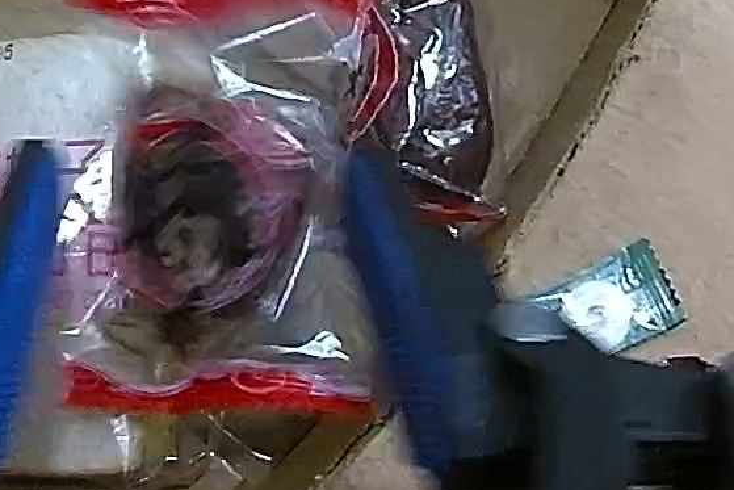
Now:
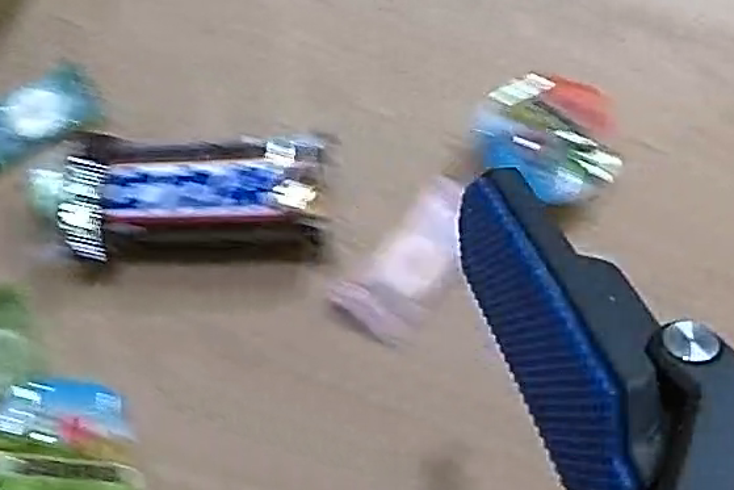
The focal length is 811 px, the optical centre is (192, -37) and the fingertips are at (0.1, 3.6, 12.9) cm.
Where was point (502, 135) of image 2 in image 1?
out of view
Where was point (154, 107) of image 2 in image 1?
[720, 303]
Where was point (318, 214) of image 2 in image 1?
out of view
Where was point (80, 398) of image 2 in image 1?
out of view
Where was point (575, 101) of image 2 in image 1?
out of view
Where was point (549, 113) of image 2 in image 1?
out of view
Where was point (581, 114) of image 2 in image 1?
out of view
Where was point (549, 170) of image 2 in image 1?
out of view
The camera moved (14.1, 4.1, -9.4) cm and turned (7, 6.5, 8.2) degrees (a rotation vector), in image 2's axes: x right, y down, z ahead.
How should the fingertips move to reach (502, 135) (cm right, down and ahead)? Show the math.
Match in image 1: out of view, so can't triangulate
Depth by eye ≈ 21.6 cm
Right of the camera ≈ 8.8 cm
Down from the camera ≈ 4.9 cm
From the fingertips = (right, down, depth) - fingertips = (8.8, 4.9, 21.6) - (0.1, 3.6, 12.9) = (8.7, 1.3, 8.7) cm
Between the fingers? no
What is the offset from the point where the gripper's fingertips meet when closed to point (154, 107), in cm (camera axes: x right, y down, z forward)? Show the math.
Match in image 1: (720, 303)
Lens distortion: too large to triangulate
Depth by eye ≈ 25.8 cm
Right of the camera = (x - centre x) * depth / focal length = (154 - 192) * 25.8 / 811 = -1.2 cm
Down from the camera = (y - centre y) * depth / focal length = (107 - (-37)) * 25.8 / 811 = 4.6 cm
From the fingertips = (right, down, depth) - fingertips = (-1.2, 4.6, 25.8) - (0.1, 3.6, 12.9) = (-1.3, 1.0, 12.9) cm
Between the fingers? no
